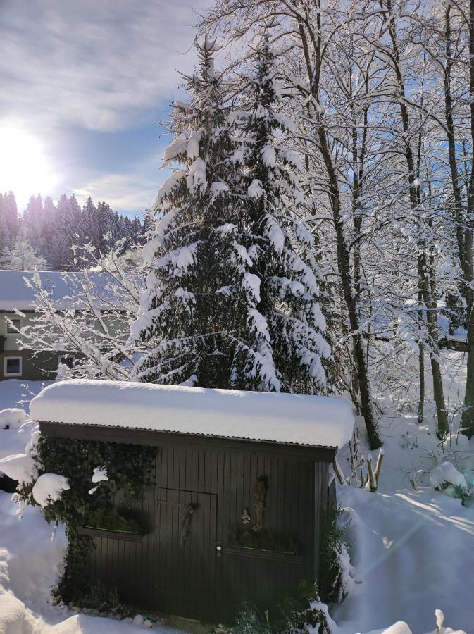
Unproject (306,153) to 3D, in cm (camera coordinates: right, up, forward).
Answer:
(203, 477, 1283)

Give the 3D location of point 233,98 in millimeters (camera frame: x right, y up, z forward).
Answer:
(-86, 5321, 10750)

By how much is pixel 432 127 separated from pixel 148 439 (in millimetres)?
11792

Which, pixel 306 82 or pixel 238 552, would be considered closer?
pixel 238 552

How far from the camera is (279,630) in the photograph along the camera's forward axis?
5.59 meters

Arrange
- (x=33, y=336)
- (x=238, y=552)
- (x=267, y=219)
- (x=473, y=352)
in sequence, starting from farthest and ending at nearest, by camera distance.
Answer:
(x=33, y=336)
(x=473, y=352)
(x=267, y=219)
(x=238, y=552)

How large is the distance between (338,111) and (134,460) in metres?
10.1

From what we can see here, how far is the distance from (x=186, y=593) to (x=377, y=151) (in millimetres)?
11779

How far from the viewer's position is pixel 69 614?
646 centimetres

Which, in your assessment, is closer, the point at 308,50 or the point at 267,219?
the point at 267,219

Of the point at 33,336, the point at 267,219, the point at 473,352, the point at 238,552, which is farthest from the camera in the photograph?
the point at 33,336

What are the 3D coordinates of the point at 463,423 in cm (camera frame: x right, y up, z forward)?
(578, -270, 1123)

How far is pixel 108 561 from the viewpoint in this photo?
6.71 meters

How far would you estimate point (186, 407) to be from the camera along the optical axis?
579cm

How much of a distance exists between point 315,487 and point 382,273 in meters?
9.48

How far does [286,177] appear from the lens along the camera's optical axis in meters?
9.42

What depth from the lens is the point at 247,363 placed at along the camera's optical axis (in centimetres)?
861

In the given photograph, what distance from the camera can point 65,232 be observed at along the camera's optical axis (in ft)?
247

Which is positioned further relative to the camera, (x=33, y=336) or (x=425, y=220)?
(x=33, y=336)

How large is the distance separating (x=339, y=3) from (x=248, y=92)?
443 centimetres

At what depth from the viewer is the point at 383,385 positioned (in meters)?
15.3

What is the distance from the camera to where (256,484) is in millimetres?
5926

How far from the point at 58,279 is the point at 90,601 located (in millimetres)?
21183
